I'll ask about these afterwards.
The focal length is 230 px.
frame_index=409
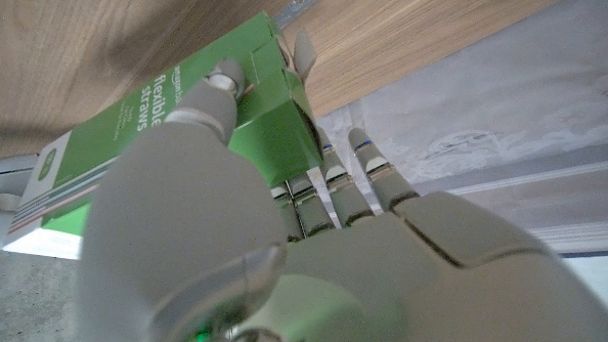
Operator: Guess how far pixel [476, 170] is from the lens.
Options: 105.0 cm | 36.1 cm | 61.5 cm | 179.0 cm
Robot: 36.1 cm
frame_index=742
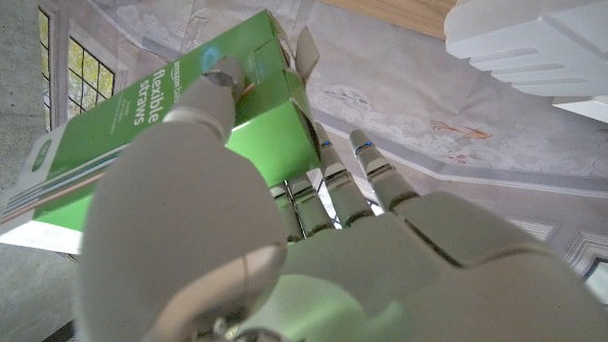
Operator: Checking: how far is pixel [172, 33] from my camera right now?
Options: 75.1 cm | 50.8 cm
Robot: 50.8 cm
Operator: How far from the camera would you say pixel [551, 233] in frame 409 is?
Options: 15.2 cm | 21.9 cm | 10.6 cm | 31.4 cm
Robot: 31.4 cm
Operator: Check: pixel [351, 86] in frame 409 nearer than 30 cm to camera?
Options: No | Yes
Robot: No
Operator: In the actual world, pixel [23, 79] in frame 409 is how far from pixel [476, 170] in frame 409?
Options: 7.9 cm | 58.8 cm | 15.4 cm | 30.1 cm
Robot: 58.8 cm
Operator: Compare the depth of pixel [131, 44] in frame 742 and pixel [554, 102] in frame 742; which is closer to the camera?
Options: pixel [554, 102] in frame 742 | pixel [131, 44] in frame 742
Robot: pixel [554, 102] in frame 742
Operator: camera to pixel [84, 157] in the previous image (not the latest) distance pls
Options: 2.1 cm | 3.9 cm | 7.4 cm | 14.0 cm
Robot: 14.0 cm
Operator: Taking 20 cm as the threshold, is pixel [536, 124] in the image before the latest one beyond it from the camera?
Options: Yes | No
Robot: Yes
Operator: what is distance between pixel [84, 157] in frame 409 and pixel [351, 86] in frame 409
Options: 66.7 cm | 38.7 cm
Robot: 38.7 cm
